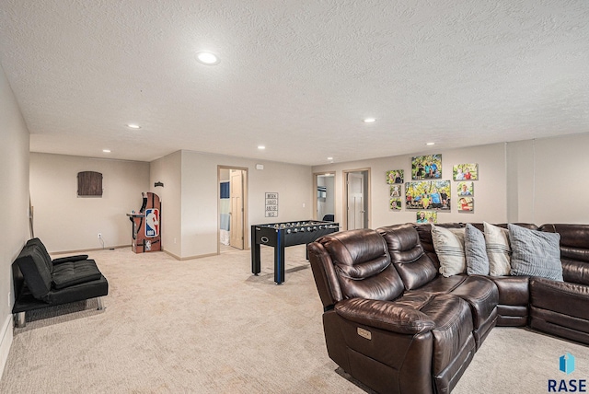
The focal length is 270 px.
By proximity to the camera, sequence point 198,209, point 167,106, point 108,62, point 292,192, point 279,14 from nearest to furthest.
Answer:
point 279,14, point 108,62, point 167,106, point 198,209, point 292,192

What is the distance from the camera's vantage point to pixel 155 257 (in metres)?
6.09

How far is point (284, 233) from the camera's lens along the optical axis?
4320mm

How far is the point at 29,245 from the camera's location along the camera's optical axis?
3350 millimetres

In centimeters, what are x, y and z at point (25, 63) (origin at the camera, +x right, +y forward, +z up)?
(-206, 209, 103)

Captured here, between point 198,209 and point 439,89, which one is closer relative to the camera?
point 439,89

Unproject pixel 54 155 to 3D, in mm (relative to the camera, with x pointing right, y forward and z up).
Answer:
(-5673, 6449, 991)

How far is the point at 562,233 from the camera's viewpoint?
310cm

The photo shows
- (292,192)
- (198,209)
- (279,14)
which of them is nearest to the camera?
(279,14)

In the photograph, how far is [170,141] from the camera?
488 centimetres

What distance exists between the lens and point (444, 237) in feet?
10.5

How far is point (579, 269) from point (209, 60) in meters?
4.10

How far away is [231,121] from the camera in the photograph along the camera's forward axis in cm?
362

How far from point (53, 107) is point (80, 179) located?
448cm

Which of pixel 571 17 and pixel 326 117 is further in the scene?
pixel 326 117

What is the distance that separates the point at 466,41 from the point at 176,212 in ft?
18.9

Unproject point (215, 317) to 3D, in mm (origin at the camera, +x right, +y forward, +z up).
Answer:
(-884, 3062, -1349)

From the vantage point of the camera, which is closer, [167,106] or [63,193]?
[167,106]

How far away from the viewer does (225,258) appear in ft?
19.7

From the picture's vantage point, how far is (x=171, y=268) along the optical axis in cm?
516

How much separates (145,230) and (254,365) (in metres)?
5.54

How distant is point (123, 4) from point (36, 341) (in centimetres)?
301

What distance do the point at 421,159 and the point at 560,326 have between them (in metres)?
4.09
